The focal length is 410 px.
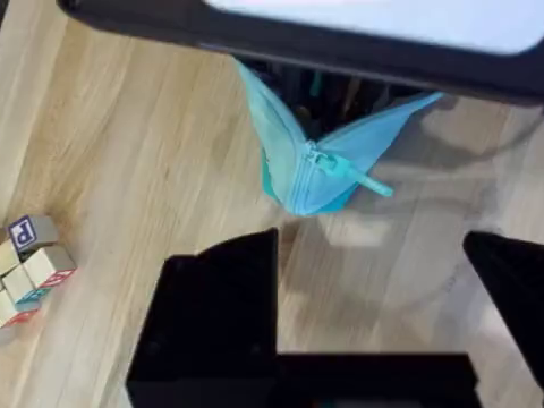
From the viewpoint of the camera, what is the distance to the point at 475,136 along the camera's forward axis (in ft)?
1.143

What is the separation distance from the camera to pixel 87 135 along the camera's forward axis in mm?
446

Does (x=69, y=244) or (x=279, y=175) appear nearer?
(x=279, y=175)

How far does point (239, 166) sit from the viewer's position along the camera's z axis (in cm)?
40.0

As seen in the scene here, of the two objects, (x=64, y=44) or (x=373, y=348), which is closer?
(x=373, y=348)

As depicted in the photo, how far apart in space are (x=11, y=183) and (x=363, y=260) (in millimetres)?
394

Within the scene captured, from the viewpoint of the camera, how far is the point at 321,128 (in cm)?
33.5

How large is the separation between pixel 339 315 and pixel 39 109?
39.2cm

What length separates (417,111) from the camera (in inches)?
14.22

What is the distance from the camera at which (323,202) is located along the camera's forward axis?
349mm

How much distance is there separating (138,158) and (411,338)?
314 mm

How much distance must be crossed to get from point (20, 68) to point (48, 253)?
0.219 meters

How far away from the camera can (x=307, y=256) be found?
14.91 inches

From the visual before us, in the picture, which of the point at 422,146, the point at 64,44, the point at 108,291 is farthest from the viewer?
the point at 64,44

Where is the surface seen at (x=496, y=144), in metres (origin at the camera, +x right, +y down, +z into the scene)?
(0.189, -0.050, 0.344)

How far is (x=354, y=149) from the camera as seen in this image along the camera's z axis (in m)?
0.311

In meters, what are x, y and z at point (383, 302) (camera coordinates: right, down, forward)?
(0.098, 0.086, 0.359)

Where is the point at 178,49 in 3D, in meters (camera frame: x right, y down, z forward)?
(-0.095, -0.158, 0.424)

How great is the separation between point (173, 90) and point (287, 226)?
0.597 ft

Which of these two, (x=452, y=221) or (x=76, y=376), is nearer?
(x=452, y=221)

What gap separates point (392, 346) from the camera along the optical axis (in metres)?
0.356

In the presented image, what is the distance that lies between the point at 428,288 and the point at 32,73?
47.5cm

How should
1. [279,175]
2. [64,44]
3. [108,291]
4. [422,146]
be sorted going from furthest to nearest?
[64,44]
[108,291]
[422,146]
[279,175]
